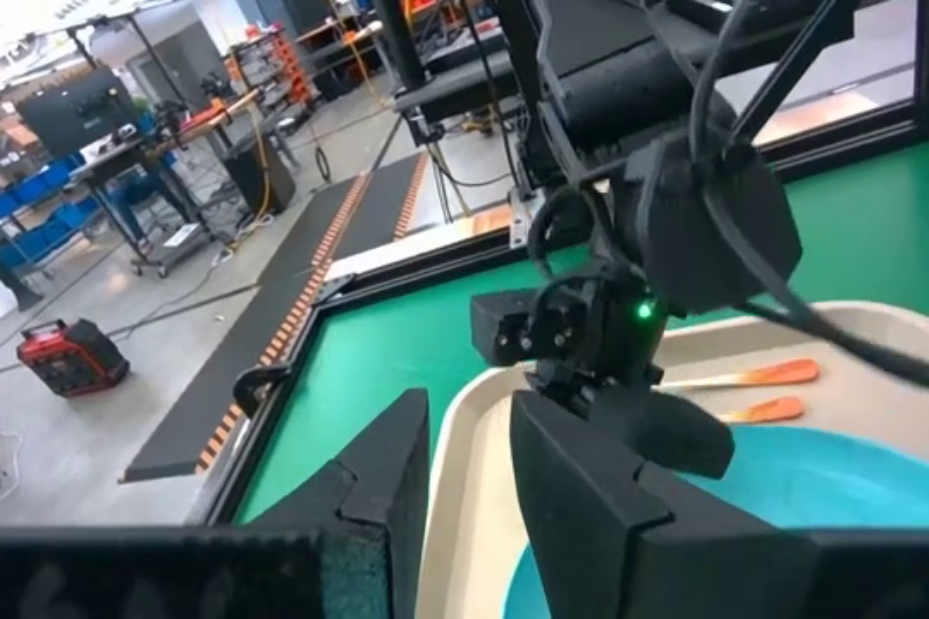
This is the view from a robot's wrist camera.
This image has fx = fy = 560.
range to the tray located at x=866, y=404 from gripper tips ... 42cm
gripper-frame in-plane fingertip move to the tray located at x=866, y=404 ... 31cm to the right / 14cm down
